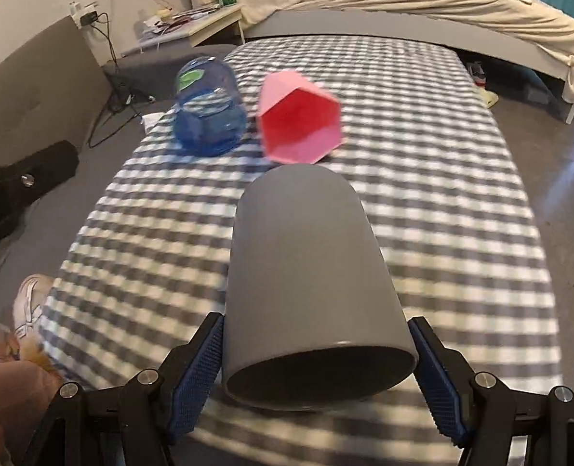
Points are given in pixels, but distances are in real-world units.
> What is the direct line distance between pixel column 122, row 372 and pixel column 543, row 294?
281 mm
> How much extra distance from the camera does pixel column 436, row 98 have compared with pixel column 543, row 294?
148 mm
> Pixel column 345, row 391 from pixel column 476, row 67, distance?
1738 mm
